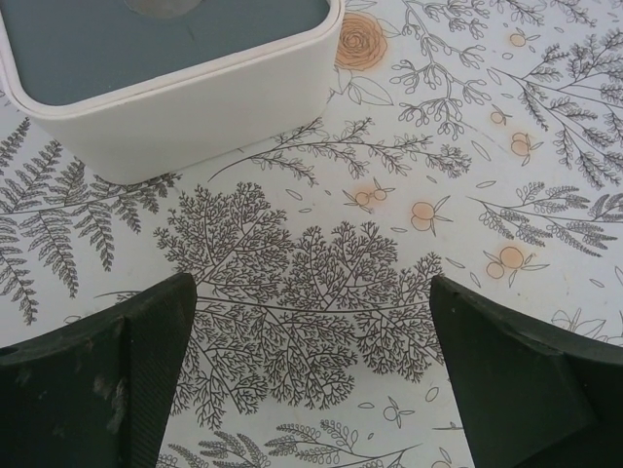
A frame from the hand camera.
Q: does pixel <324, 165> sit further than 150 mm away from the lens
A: Yes
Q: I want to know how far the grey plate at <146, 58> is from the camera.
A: About 133 mm
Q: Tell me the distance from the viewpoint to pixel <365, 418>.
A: About 161 mm
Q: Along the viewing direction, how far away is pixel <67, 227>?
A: About 175 mm
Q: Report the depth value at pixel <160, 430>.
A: About 113 mm
